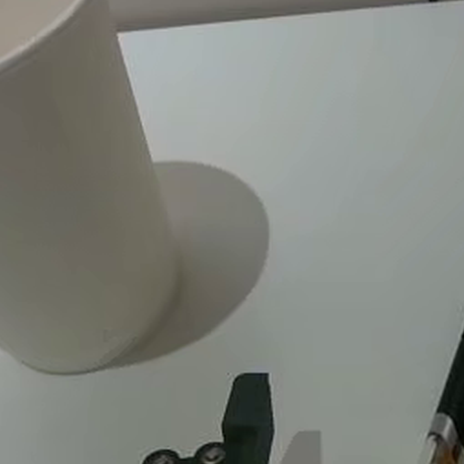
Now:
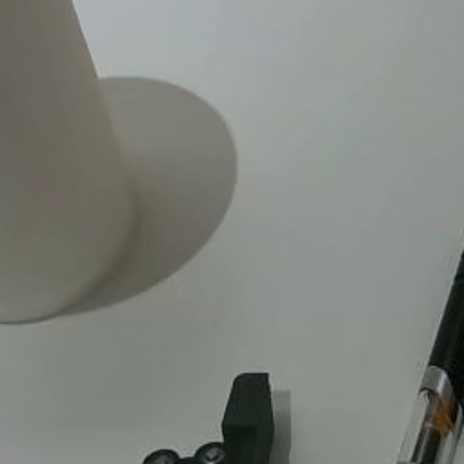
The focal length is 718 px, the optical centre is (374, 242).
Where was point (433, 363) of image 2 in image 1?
[440, 410]
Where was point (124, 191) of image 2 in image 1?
[169, 258]
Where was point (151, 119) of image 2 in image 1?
[196, 196]
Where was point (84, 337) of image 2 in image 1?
[129, 387]
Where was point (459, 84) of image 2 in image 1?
out of view
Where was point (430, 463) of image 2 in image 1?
out of view
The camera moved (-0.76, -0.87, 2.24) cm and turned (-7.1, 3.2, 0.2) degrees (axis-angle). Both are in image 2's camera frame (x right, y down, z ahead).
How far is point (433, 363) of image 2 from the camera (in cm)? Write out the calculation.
Same point in image 1: (440, 410)
Lens distortion: small
Without the rotation = (440, 410) rotated by (7.1, -3.2, -0.2) degrees = (399, 318)
Shift in y = 318 - 363 = -45 px
Pixels from centre = 318 - 242 = 76 px
Depth = (focal length × move down - pixels from centre × move ahead) / shift = (718 × (-0.87) - 76 × 2.24) / (-45) = (-624.66 - 170.24) / (-45) = -794.9 / (-45) = 17.7 cm
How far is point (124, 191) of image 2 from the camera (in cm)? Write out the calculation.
Same point in image 1: (169, 258)
Lens distortion: small
Without the rotation = (169, 258) rotated by (7.1, -3.2, -0.2) degrees = (124, 169)
Shift in y = 169 - 191 = -22 px
Pixels from centre = 169 - 242 = -73 px
Depth = (focal length × move down - pixels from centre × move ahead) / shift = (718 × (-0.87) - (-73) × 2.24) / (-22) = (-624.66 - (-163.52)) / (-22) = -461.14 / (-22) = 21.0 cm
